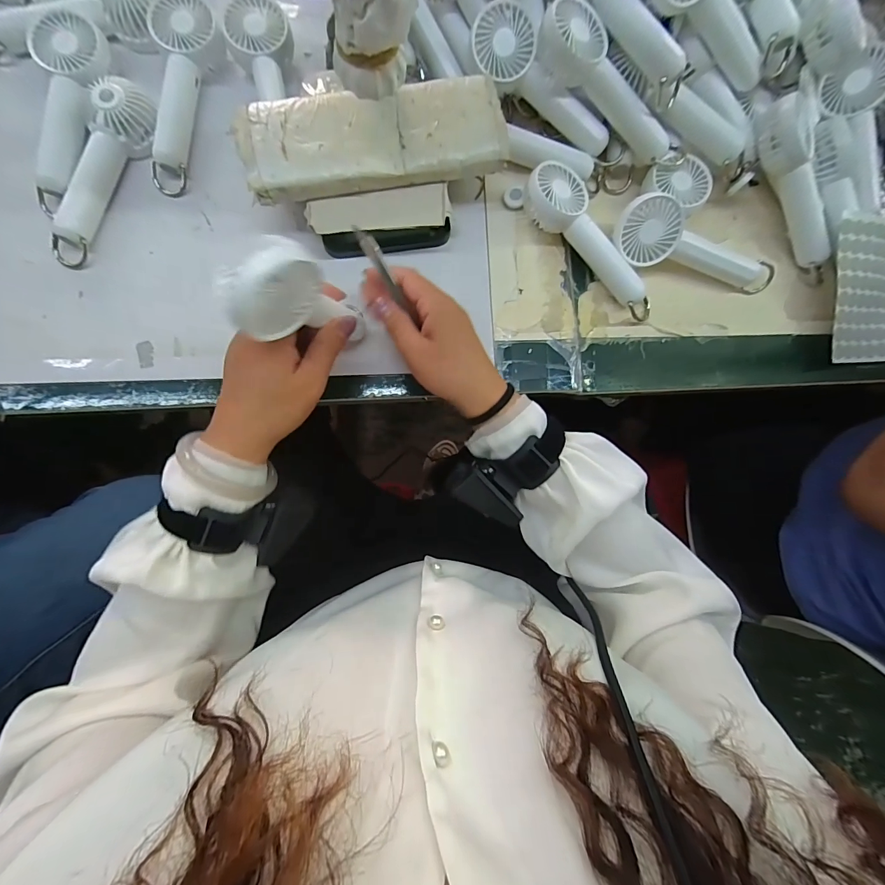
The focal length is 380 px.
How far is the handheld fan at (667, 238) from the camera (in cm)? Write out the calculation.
Edge pixels: (630, 202), (755, 293)
True size ≈ 14.3 cm
Apparent size = √((755 - 630)² + (293 - 202)²) = 155 px
Depth = focal length × true size / apparent size = 380 × 14.3 / 155 = 35.1 cm
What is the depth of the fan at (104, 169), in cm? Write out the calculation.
Edge pixels: (131, 82), (75, 269)
True size ≈ 16.7 cm
Apparent size = √((131 - 75)² + (269 - 82)²) = 195 px
Depth = focal length × true size / apparent size = 380 × 16.7 / 195 = 32.5 cm
